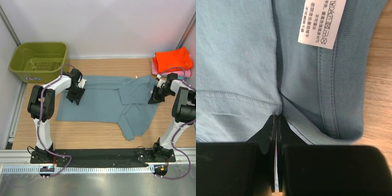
Give the lateral move that would center the gripper on the dusty blue-grey cloth t-shirt at <221, 50>. Give it in mm. Number only. Count left as positive.
Answer: 46
